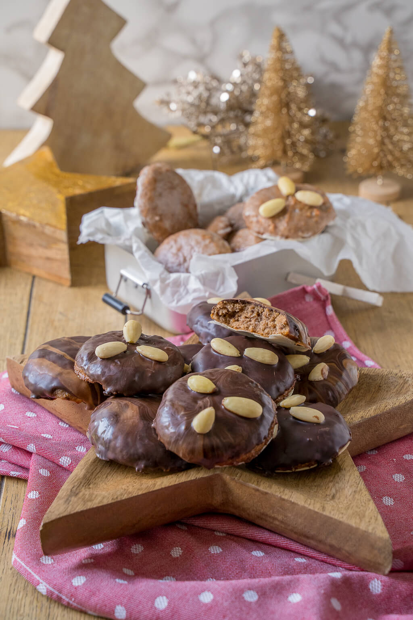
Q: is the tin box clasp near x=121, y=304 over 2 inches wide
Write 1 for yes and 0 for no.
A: 0
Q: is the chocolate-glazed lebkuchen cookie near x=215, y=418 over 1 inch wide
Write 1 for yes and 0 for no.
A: 1
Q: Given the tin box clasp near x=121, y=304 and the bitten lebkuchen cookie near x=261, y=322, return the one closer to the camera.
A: The bitten lebkuchen cookie
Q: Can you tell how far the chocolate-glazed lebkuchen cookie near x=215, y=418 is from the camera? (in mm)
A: Approximately 517 millimeters
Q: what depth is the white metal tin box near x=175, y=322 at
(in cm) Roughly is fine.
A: Approximately 76 centimeters
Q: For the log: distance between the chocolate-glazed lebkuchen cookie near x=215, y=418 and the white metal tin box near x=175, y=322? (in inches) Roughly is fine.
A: Approximately 10 inches
